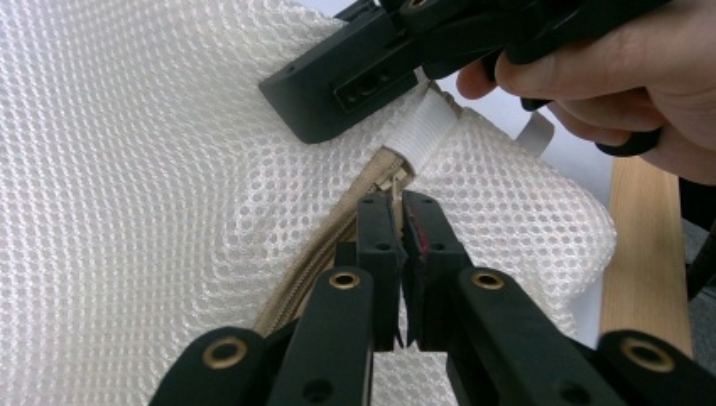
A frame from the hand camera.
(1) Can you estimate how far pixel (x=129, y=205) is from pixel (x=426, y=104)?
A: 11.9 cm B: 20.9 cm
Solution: A: 11.9 cm
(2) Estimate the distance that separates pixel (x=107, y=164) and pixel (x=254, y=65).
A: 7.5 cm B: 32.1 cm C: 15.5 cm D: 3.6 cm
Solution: A: 7.5 cm
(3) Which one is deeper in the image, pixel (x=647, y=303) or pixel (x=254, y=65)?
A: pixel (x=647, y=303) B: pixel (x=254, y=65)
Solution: A: pixel (x=647, y=303)
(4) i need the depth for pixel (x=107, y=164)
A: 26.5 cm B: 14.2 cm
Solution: B: 14.2 cm
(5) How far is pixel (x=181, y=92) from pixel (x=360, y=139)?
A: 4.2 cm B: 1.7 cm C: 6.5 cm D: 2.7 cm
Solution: C: 6.5 cm
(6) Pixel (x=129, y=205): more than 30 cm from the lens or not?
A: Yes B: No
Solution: B: No
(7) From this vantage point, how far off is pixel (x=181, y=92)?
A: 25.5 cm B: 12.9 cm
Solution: B: 12.9 cm
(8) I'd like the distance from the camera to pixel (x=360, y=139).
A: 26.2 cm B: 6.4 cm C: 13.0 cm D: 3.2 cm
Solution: C: 13.0 cm
